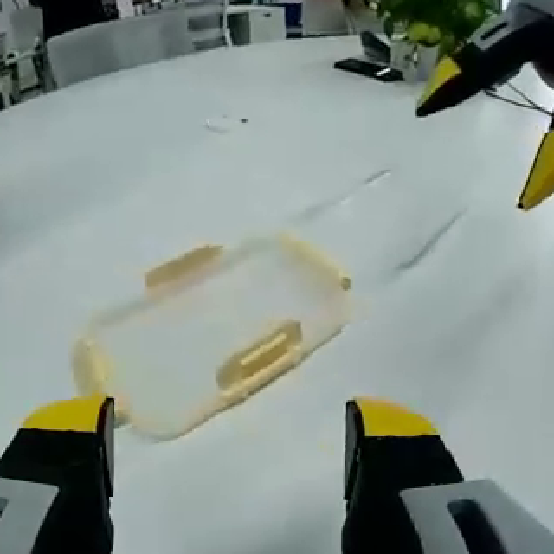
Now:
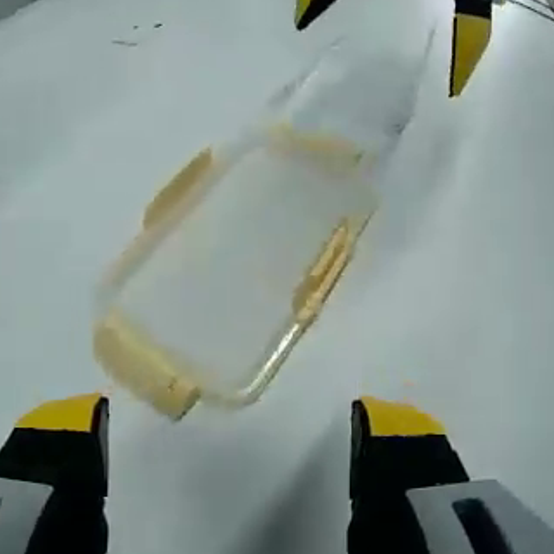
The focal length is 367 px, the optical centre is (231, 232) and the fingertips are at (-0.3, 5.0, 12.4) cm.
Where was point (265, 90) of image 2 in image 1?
[296, 206]
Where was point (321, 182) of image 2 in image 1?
[304, 295]
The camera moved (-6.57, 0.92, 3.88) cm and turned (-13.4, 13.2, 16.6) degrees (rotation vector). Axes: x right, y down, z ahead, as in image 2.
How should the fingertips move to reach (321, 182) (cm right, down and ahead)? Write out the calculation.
In image 1: (304, 295)
Lens distortion: small
Without the rotation = (304, 295) rotated by (13.4, -13.2, -16.6) degrees = (221, 198)
Shift in x = 221 - 321 = -100 px
Pixels from centre = 221 - 231 = -10 px
Depth = (focal length × move right - pixels from centre × move ahead) / shift = (367 × (-6.57) - (-10) × 3.88) / (-100) = (-2411.19 - (-38.8)) / (-100) = -2372.39 / (-100) = 23.7 cm
Right of the camera ≈ 6.0 cm
Down from the camera ≈ -3.3 cm
From the fingertips = (right, down, depth) - fingertips = (6.0, -3.3, 23.7) - (-0.3, 5.0, 12.4) = (6.3, -8.3, 11.3) cm
Would the fingertips close on that exact spot? no
